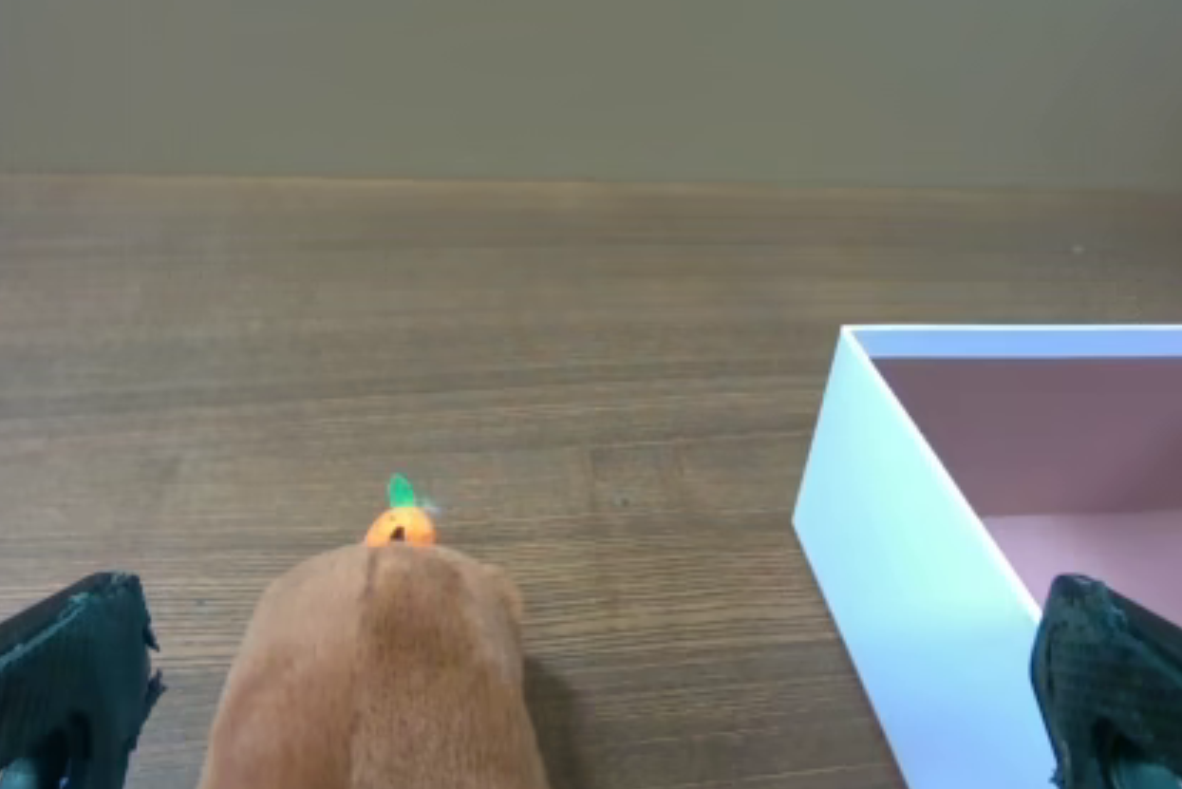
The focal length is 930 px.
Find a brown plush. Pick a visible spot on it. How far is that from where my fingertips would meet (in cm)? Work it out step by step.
Where the fingertips would meet: pixel (588, 619), depth ≈ 9.5 cm
Brown plush: pixel (371, 716), depth ≈ 18.1 cm
Ahead = object depth − fingertip depth = 18.1 − 9.5 = 8.6 cm
Right of the fingertips ≈ -4.3 cm
Down from the fingertips ≈ 5.0 cm
Straight-line distance = √(ahead² + right² + down²) = √(8.6² + (-4.3)² + 5.0²) = 10.8 cm
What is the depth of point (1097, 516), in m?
0.37
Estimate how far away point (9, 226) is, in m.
0.52
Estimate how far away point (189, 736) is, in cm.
26.3
